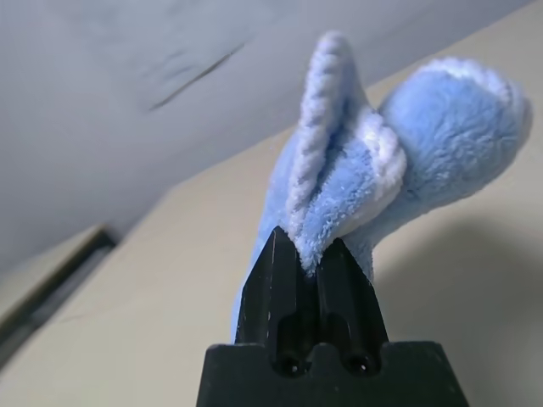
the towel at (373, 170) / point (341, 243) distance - 2.4 cm
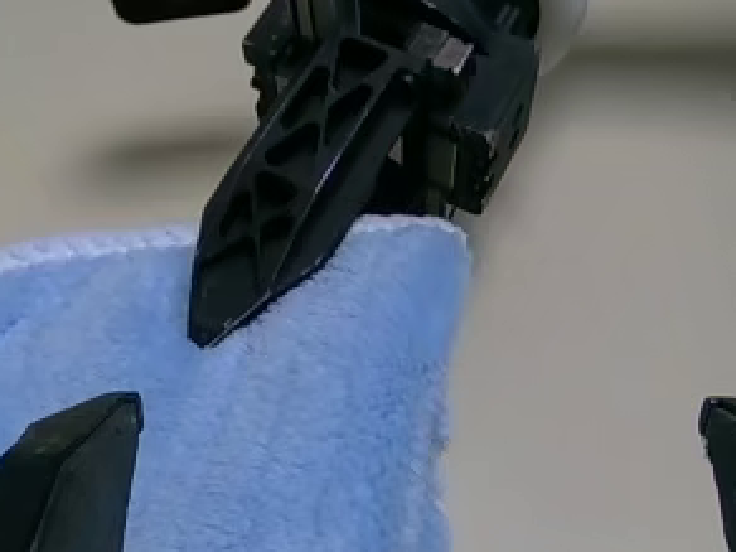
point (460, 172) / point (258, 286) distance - 6.0 cm
